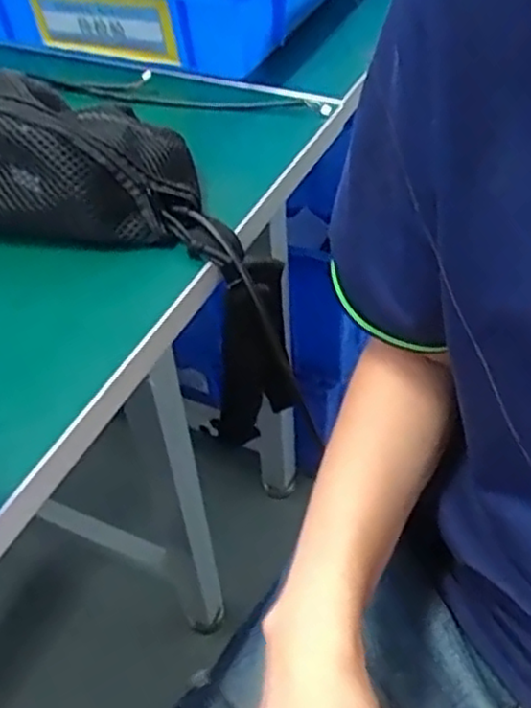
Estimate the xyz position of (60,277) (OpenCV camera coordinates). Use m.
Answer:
(-0.116, -0.044, 0.410)

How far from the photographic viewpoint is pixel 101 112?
1.432 feet

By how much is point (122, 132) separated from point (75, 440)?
187mm

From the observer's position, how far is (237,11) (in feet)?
1.621

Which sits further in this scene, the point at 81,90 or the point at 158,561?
the point at 158,561

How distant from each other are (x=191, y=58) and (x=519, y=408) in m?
0.378

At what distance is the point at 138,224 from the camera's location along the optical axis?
40.5 centimetres

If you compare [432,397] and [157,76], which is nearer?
[432,397]

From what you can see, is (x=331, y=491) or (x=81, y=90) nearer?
(x=331, y=491)

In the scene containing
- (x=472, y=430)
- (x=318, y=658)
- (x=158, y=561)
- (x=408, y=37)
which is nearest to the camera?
(x=408, y=37)

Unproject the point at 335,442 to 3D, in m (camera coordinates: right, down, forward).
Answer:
(0.039, 0.048, 0.388)

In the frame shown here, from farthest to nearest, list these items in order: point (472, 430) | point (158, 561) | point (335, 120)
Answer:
point (158, 561) → point (335, 120) → point (472, 430)

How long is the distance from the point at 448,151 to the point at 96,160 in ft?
0.675

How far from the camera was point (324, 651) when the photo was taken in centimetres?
30.3

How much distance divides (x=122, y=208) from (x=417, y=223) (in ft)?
0.559

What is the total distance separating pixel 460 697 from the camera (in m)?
0.377

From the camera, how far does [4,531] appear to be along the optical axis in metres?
0.301

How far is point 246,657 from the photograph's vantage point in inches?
18.03

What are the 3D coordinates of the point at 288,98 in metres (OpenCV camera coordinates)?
(0.017, -0.186, 0.513)

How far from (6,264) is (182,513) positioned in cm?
43.2

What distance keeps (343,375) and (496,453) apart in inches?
24.81

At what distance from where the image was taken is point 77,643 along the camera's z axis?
98.5cm

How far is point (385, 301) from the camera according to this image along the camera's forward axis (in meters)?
0.351
